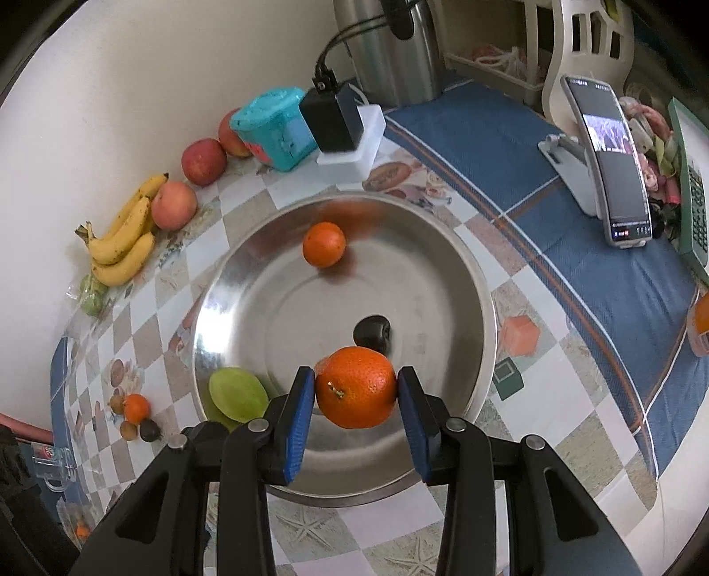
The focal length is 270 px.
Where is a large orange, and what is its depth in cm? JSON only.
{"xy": [356, 387], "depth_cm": 11.2}
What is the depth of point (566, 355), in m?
0.148
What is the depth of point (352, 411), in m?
0.111
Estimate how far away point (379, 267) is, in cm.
21.4
